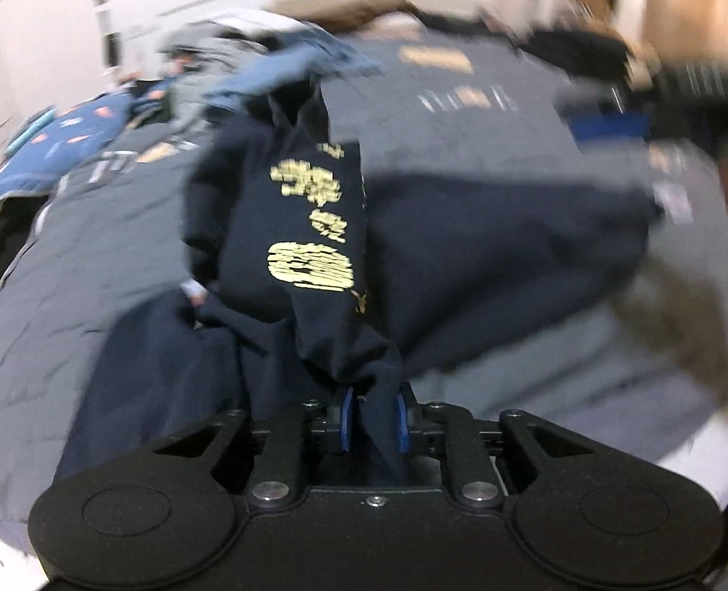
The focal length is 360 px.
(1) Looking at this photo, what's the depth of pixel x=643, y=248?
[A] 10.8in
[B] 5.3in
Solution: A
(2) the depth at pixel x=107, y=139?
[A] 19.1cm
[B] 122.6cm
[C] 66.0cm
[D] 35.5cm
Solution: C
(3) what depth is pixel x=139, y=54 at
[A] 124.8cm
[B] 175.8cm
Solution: A
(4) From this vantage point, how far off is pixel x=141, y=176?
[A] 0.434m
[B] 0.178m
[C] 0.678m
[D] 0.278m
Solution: A
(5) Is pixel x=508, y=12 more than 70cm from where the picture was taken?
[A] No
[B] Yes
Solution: B
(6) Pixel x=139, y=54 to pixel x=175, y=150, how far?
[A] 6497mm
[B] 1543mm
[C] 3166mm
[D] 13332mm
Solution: B
